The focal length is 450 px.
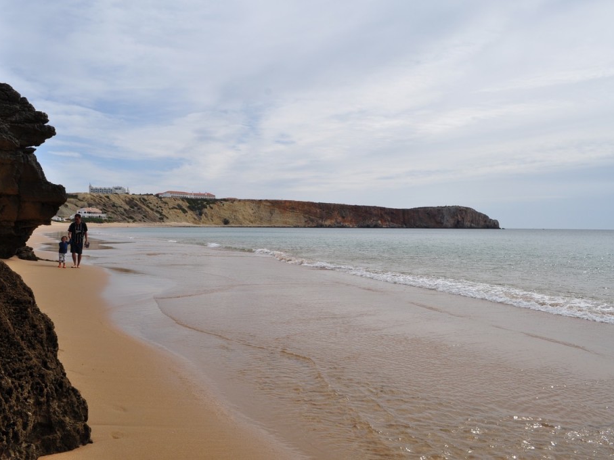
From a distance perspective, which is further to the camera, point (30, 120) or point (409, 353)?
point (30, 120)

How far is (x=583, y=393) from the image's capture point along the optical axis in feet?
14.6

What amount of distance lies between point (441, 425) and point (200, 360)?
110 inches

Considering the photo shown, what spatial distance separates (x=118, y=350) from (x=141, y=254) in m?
18.1

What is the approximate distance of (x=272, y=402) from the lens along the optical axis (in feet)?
13.0

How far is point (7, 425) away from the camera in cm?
214

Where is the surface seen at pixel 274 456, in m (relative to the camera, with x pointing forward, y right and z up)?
(3.00, -0.22, -1.53)

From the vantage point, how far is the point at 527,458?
3114 mm

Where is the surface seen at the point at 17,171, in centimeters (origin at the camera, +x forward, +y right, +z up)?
(1252, -813, 164)

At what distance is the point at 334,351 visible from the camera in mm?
5656

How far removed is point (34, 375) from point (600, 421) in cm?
430

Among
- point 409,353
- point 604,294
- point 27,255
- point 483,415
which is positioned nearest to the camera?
point 483,415

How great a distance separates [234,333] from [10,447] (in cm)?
438

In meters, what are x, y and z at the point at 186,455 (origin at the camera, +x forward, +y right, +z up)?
(2.84, -0.77, -1.44)

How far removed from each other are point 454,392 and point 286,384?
5.42 ft

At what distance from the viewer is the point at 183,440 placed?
3057mm

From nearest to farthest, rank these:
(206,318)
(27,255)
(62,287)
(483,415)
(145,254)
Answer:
(483,415)
(206,318)
(62,287)
(27,255)
(145,254)

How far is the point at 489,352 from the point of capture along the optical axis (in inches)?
230

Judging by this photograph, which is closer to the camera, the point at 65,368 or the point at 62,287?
the point at 65,368

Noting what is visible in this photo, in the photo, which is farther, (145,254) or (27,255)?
(145,254)

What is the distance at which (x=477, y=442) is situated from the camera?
3317mm

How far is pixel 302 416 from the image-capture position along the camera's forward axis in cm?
368

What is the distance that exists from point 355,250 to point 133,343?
88.9 ft
